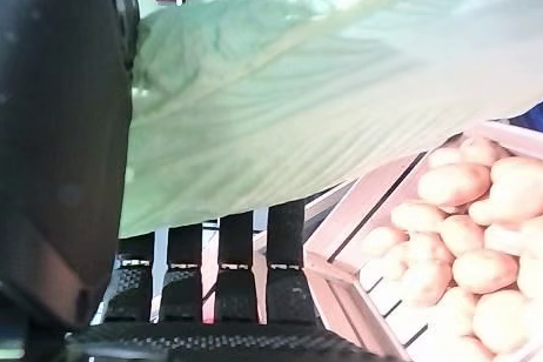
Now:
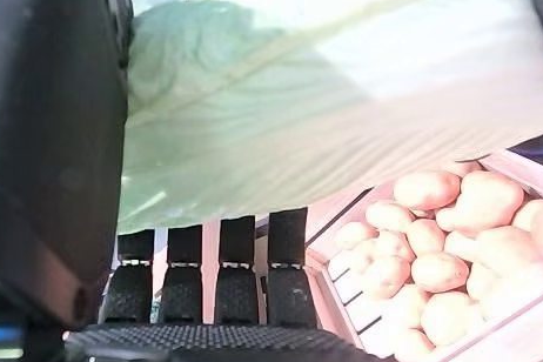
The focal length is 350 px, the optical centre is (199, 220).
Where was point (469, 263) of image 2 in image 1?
[516, 258]
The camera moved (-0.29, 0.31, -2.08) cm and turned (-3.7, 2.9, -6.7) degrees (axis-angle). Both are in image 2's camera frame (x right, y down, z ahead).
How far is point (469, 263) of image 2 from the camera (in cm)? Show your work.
In image 1: (516, 258)
Lens distortion: small
Without the rotation = (516, 258) rotated by (3.7, -2.9, 6.7) degrees = (478, 268)
Disparity in x = 478 − 469 = 9 px, too small to triangulate
Estimated depth ≈ 48.2 cm
